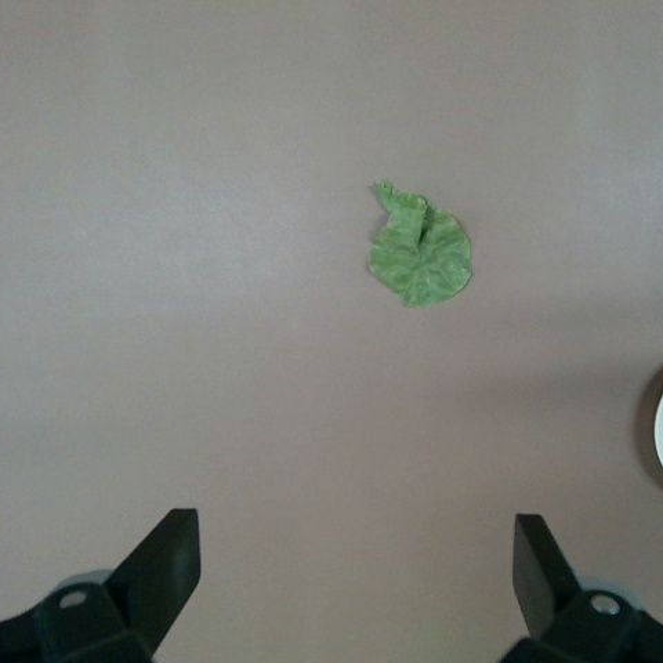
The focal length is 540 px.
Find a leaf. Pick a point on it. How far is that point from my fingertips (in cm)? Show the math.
Where the fingertips would meet: pixel (357, 539), depth ~ 16.4 cm
Leaf: pixel (419, 256), depth ~ 59.8 cm
Ahead = object depth - fingertip depth = 59.8 - 16.4 = 43.4 cm
Right of the fingertips ~ 4.2 cm
Down from the fingertips ~ -15.3 cm
Distance = sqrt(ahead**2 + right**2 + down**2) = sqrt(43.4**2 + 4.2**2 + (-15.3)**2) = 46.2 cm
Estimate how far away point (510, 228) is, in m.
0.60
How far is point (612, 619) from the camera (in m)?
0.10
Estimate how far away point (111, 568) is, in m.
0.66
